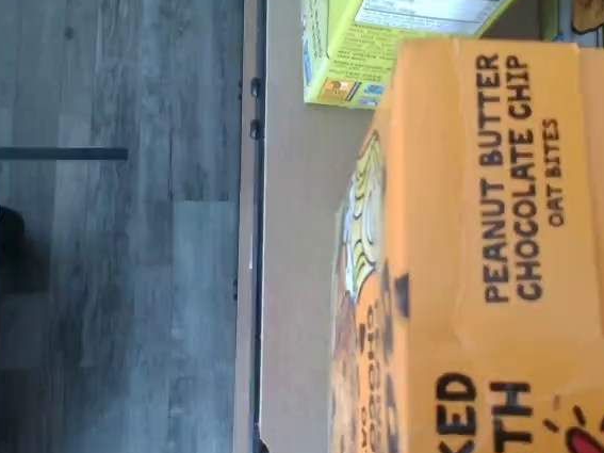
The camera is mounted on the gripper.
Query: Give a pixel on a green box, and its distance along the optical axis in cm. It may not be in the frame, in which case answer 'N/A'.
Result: (397, 28), 21.2 centimetres
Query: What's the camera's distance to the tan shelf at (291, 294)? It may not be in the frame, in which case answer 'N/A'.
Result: roughly 26.0 centimetres
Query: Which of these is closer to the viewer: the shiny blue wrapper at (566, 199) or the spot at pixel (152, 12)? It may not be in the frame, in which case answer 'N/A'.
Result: N/A
